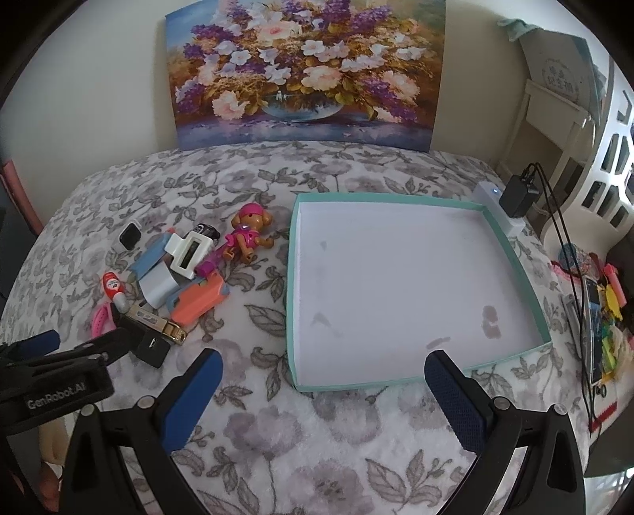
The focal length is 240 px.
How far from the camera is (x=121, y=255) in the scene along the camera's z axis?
0.283 metres

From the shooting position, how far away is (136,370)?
7.58 inches

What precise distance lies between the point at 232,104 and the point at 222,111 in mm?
29

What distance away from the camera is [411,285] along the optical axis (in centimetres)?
25.5

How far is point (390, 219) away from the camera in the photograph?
31.5cm

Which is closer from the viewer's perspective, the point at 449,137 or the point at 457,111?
the point at 457,111

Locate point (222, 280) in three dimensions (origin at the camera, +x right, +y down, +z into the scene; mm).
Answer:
(-102, 1, 235)

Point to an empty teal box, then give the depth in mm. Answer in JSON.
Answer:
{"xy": [291, 277], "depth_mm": 229}

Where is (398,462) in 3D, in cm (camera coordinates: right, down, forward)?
(6.6, 15.6, 15.6)

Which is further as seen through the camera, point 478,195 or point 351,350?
point 478,195

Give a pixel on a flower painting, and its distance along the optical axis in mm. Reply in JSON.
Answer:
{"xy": [305, 71], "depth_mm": 348}

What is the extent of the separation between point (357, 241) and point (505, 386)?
24.6 centimetres

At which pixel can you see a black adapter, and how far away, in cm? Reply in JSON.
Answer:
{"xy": [519, 194], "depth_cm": 26.6}

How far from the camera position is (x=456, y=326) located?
227 millimetres

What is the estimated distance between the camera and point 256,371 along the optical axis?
0.673ft

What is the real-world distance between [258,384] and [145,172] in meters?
0.556

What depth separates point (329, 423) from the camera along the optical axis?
7.06 inches

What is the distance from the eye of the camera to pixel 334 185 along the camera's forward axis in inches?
14.27

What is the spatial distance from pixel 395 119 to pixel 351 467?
0.562 meters
